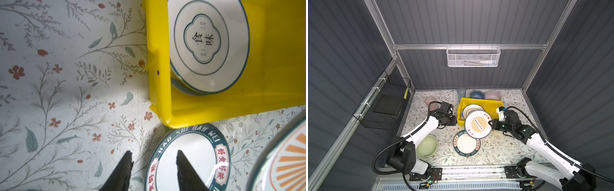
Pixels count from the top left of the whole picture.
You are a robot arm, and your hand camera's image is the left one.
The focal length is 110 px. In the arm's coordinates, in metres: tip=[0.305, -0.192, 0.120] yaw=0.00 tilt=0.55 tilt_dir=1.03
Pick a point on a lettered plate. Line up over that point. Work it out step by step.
Lettered plate: pixel (190, 149)
Spot straight below the gripper: (134, 125)
Offset right in the picture ≈ 0.117 m
Offset up in the picture ≈ -0.055 m
Picture right, in the arm's axes = (cos(yaw), sin(yaw)) = (cos(0.00), sin(0.00)) = (1.000, 0.000)
Picture up, in the arm's axes = (-sin(yaw), cos(yaw)) = (0.000, 1.000)
Move = offset right * picture right + offset up * picture up = 0.117 * (1.000, 0.000) + (-0.055) * (0.000, 1.000) = (0.117, -0.055) m
Target = tip + move = (0.305, -0.192) + (0.117, -0.055) = (0.422, -0.247) m
Distance to move = sqrt(0.117^2 + (-0.055)^2) = 0.129 m
Lined up before the move (within 0.02 m)? 0.129 >= 0.02, so no
